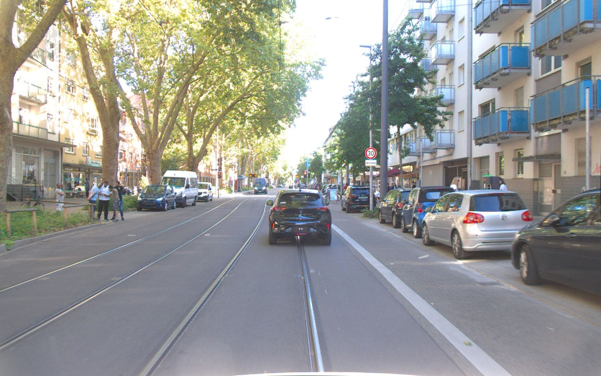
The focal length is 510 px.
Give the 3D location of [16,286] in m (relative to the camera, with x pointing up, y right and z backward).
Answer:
(-1.50, -4.48, -7.84)

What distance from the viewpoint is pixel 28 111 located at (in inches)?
1660

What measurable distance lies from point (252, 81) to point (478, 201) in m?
45.2

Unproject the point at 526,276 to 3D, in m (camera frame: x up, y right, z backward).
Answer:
(-1.49, 3.78, -8.66)

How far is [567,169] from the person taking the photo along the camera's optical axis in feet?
65.6

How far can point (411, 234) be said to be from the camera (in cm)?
1690

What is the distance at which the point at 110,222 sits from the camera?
73.3 ft

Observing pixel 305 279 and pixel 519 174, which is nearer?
pixel 305 279

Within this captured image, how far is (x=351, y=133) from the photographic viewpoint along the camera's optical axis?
45.9 m

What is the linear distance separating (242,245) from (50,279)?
17.9 ft

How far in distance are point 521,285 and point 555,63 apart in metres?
17.9

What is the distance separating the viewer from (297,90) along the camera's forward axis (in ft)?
160

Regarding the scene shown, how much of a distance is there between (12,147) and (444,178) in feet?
90.9

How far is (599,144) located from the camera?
58.6ft

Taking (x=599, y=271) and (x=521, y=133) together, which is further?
(x=521, y=133)

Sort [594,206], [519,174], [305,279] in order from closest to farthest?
[594,206], [305,279], [519,174]

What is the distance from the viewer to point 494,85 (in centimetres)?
2587

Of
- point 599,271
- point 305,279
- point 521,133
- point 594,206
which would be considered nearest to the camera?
point 599,271

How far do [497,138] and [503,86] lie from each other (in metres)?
3.59

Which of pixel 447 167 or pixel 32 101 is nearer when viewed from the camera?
pixel 447 167

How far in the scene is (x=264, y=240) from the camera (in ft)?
48.3

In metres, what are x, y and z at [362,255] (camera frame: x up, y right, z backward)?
(-1.55, 1.33, -11.70)

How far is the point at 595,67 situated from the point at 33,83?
41.5 m
